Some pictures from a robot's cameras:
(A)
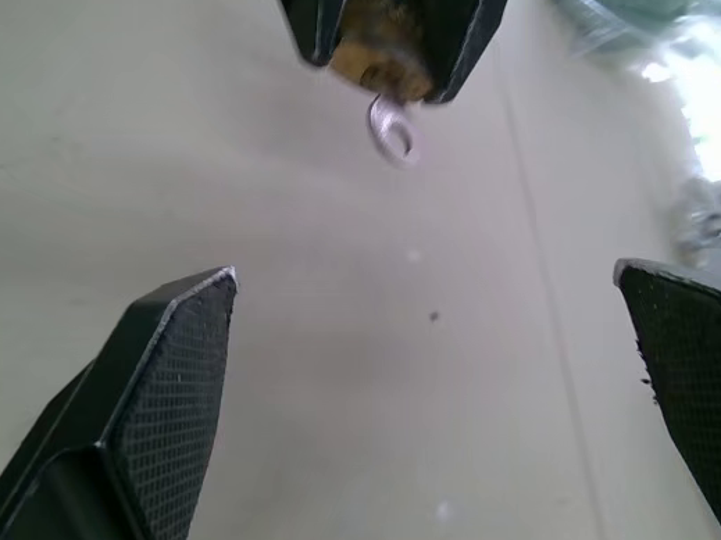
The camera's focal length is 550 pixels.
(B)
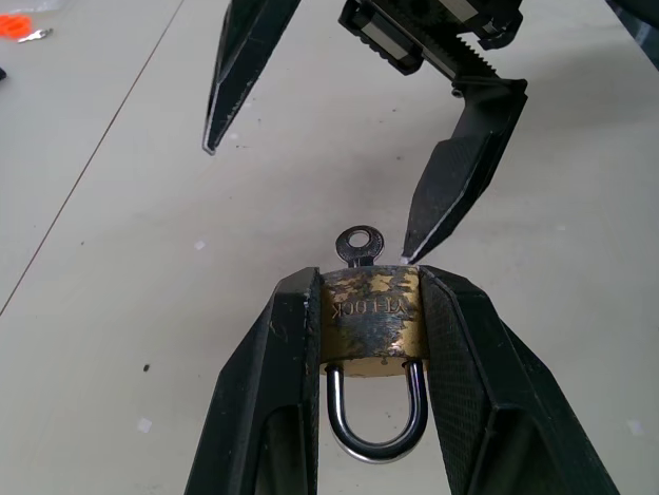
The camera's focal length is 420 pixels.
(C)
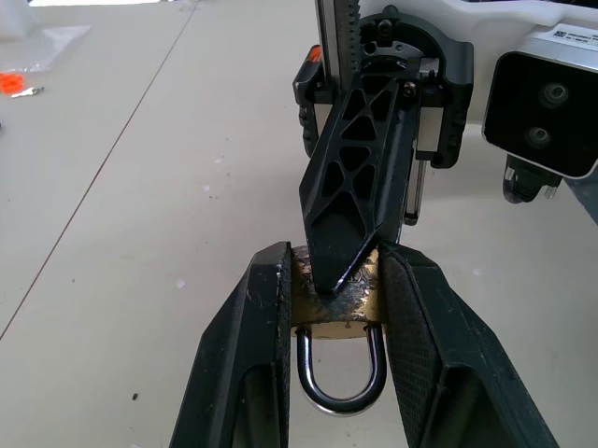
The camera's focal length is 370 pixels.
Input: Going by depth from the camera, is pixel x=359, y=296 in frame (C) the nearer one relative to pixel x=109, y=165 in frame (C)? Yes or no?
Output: Yes.
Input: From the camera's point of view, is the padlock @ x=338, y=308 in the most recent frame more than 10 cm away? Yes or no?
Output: No.
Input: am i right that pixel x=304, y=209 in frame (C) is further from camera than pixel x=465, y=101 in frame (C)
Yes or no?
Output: No.
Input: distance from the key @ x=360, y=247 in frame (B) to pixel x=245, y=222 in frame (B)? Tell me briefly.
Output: Going straight from the key @ x=360, y=247 in frame (B) to pixel x=245, y=222 in frame (B) covers 13.3 cm.
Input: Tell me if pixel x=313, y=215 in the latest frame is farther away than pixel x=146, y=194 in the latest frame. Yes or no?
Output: No.
